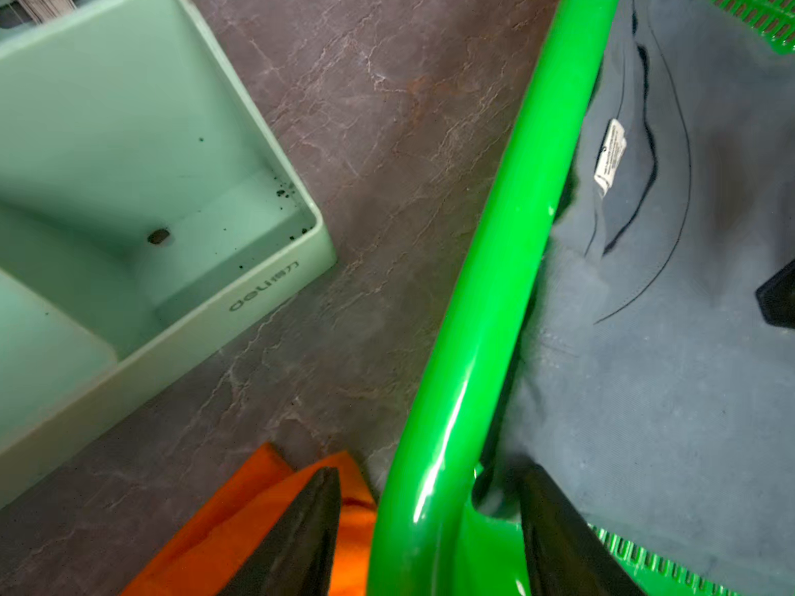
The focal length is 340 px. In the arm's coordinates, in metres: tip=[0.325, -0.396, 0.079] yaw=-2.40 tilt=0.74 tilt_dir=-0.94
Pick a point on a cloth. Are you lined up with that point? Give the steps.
Cloth: pixel (709, 427)
Going straight down, the gripper lands at: (429, 481)
Gap right in the image ≈ 0.116 m
Gap up in the image ≈ 0.009 m
Image right, in the arm's axes = (cos(yaw), sin(yaw)) = (cos(-2.40), sin(-2.40)) = (-0.737, -0.675)
Image up, in the arm's axes = (-sin(yaw), cos(yaw)) = (0.675, -0.737)
Move = gap right × image right + gap up × image up = 0.116 × (-0.737, -0.675) + 0.009 × (0.675, -0.737) = (-0.079, -0.085) m
New position = tip + move = (0.325, -0.396) + (-0.079, -0.085) = (0.246, -0.481) m
Distance to move = √((-0.079)² + (-0.085)²) = 0.116 m
Lined up (within 0.02 m)? 0.116 ≥ 0.02, so no
